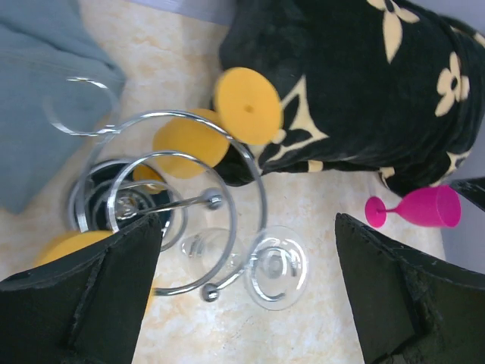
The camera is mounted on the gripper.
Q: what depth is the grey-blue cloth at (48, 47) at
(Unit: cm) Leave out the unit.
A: 37.5
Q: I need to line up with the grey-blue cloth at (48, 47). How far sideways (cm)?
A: 25.8 left
